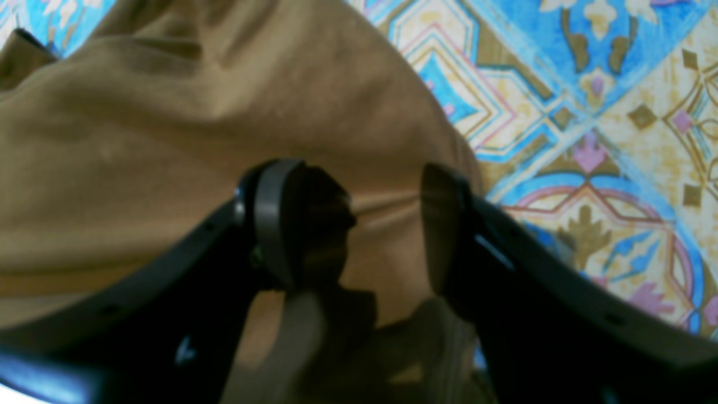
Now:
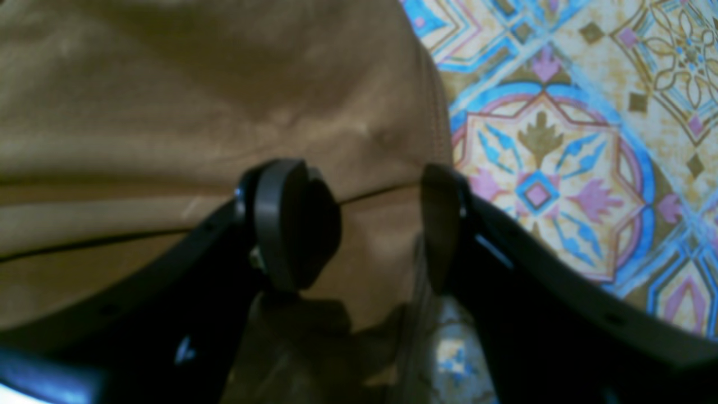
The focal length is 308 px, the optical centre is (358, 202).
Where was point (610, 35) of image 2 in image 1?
[663, 118]
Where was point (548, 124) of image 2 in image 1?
[593, 220]
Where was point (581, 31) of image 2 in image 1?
[630, 116]
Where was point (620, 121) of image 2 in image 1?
[674, 217]
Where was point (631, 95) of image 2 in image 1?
[686, 187]
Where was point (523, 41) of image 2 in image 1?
[562, 128]
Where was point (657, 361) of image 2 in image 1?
on the gripper
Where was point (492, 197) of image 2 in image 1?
hidden
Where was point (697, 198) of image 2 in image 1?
out of view
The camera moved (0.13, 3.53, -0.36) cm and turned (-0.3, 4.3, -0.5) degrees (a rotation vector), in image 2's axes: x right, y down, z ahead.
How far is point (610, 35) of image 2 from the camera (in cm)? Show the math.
Same point in image 1: (663, 118)
Lens distortion: small
Without the rotation = (663, 118) rotated by (0.3, -4.3, 0.5) degrees = (621, 124)
Shift in y = 124 - 35 = 89 px
Pixels from centre = 124 - 202 = -78 px
Depth = (focal length * move down - pixels from centre * move ahead) / shift = (308 * 3.53 - (-78) * (-0.36)) / 89 = (1087.24 - 28.08) / 89 = 1059.16 / 89 = 11.9 cm
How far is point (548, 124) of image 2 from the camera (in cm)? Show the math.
Same point in image 1: (593, 220)
Lens distortion: small
Without the rotation = (593, 220) rotated by (0.3, -4.3, 0.5) degrees = (558, 219)
Shift in y = 219 - 124 = 95 px
Pixels from centre = 219 - 202 = 17 px
Depth = (focal length * move down - pixels from centre * move ahead) / shift = (308 * 3.53 - 17 * (-0.36)) / 95 = (1087.24 - (-6.12)) / 95 = 1093.36 / 95 = 11.5 cm
